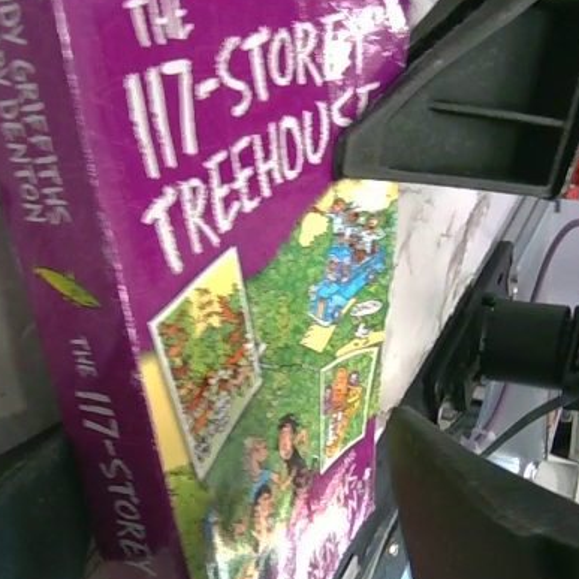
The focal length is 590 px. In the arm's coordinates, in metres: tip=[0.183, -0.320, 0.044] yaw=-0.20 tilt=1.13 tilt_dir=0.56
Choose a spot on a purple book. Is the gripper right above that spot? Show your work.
Purple book: pixel (165, 120)
Spot straight below the gripper: (244, 419)
Gap right in the picture ≈ -0.030 m
Gap up in the picture ≈ 0.068 m
Picture right, in the arm's axes = (cos(yaw), sin(yaw)) = (cos(-0.20), sin(-0.20)) = (0.980, -0.199)
Picture up, in the arm's axes = (-sin(yaw), cos(yaw)) = (0.199, 0.980)
Move = gap right × picture right + gap up × picture up = -0.030 × (0.980, -0.199) + 0.068 × (0.199, 0.980) = (-0.016, 0.073) m
Goal = tip + move = (0.183, -0.320) + (-0.016, 0.073) = (0.167, -0.247) m
Distance to move = √((-0.016)² + 0.073²) = 0.075 m
Lined up (within 0.02 m)? 0.075 ≥ 0.02, so no
